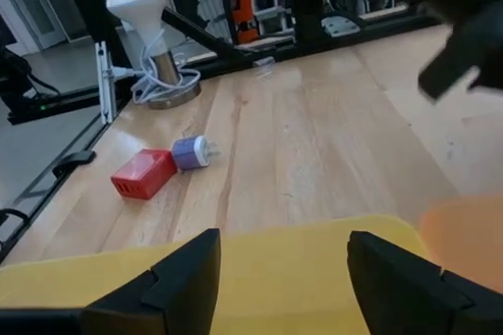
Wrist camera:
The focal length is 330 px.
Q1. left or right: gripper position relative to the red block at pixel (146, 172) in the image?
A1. Right.

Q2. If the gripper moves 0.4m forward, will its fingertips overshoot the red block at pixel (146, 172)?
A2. Yes.

